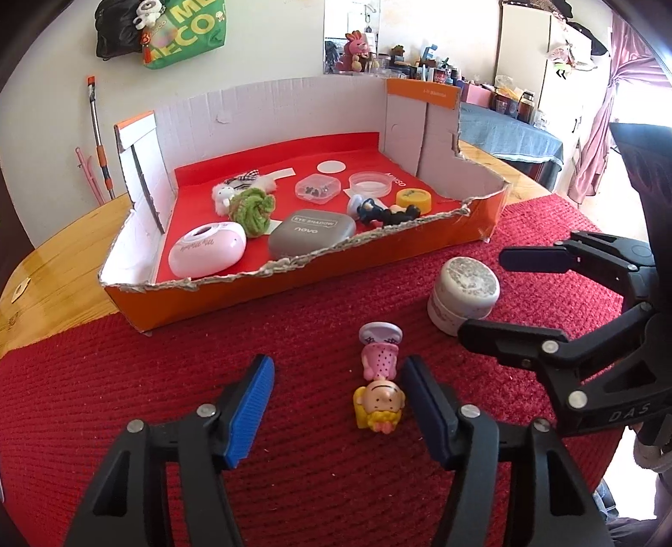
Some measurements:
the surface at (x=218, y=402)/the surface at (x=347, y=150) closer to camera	The surface at (x=218, y=402)
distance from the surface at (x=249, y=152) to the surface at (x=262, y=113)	0.048 metres
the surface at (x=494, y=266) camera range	0.172 metres
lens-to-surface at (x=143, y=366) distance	0.113 metres
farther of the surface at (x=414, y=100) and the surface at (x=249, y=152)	The surface at (x=249, y=152)
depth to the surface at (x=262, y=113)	0.246 metres
